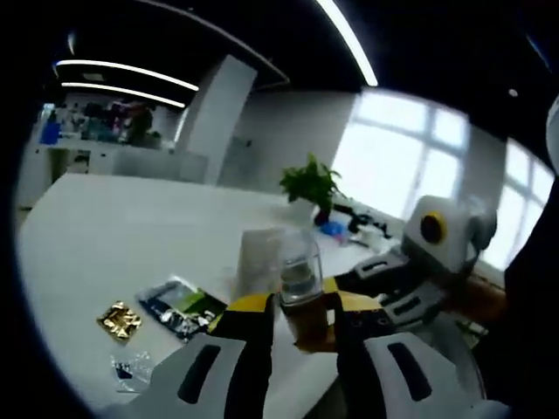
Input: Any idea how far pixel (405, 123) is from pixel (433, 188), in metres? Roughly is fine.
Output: 0.93 m
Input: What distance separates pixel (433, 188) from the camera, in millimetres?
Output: 1833 mm
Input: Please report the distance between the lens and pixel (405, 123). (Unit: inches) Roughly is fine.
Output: 77 in
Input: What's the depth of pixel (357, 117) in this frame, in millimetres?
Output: 2266 mm
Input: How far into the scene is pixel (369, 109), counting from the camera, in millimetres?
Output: 2184 mm
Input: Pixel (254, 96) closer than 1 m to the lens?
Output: no
